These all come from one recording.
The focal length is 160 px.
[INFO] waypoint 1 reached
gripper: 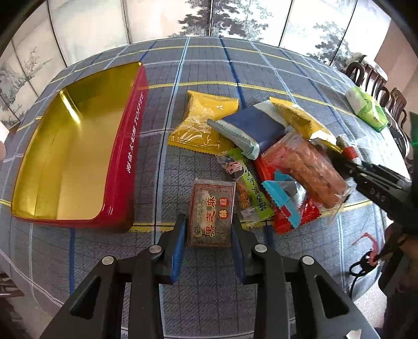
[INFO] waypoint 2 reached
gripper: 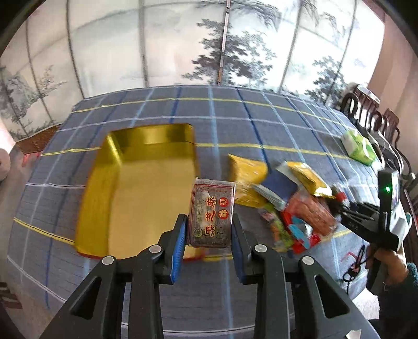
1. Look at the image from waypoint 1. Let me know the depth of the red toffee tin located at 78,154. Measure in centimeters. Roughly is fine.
Approximately 16 cm.
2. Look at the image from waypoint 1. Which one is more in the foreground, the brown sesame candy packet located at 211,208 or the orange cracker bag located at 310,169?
The brown sesame candy packet is nearer.
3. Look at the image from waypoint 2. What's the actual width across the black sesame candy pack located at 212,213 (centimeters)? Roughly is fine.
Probably around 3 cm.
